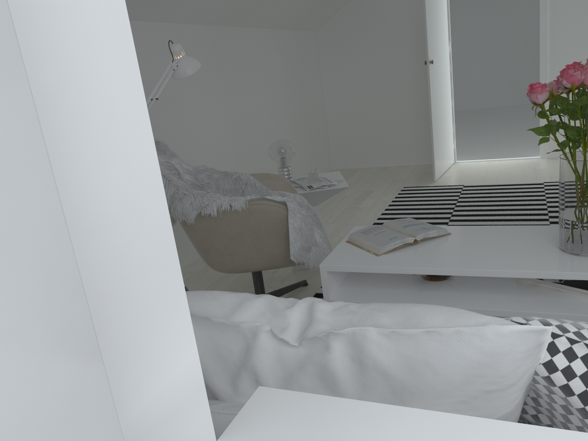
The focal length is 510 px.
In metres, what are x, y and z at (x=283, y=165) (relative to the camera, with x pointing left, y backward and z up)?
(0.07, -3.25, 0.35)

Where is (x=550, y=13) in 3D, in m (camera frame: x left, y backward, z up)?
(-2.50, -4.95, 2.01)

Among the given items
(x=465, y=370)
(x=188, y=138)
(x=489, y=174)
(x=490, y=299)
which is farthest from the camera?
(x=489, y=174)

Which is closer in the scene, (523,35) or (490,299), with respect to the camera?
(490,299)

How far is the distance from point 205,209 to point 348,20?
425 centimetres

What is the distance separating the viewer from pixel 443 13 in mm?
5099

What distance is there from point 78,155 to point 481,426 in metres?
0.32

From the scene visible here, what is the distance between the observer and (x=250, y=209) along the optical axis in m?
2.23

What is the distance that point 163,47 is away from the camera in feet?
11.0

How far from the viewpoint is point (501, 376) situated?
57cm

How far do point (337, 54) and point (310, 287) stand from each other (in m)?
3.76

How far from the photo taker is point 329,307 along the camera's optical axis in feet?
2.41

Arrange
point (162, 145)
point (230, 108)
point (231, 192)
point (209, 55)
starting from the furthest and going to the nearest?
point (230, 108) > point (209, 55) > point (231, 192) > point (162, 145)

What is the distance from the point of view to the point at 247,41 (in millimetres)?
4386

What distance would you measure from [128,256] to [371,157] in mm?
5932

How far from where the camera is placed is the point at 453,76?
1068 cm

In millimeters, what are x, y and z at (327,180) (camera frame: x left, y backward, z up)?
(-203, -3132, 249)

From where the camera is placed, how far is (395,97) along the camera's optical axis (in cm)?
577

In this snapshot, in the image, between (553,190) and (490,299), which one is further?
(553,190)

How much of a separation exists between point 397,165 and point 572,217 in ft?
14.7

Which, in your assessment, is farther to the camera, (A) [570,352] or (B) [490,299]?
(B) [490,299]

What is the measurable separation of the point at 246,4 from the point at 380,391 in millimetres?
3862

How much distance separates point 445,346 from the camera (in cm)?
57
